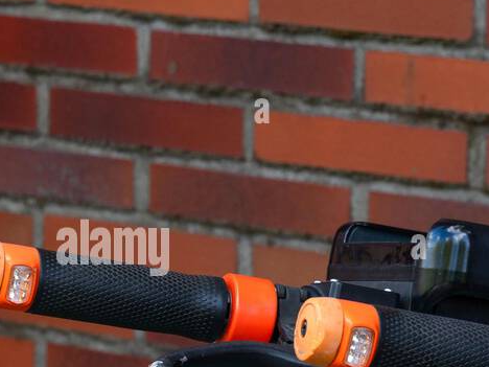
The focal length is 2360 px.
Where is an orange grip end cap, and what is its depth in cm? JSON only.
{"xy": [336, 333], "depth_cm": 130.4}
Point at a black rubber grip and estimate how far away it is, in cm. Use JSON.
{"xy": [464, 358], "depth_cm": 137.3}
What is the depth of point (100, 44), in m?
2.48
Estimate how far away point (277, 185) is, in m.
2.42
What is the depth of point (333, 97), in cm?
237.5
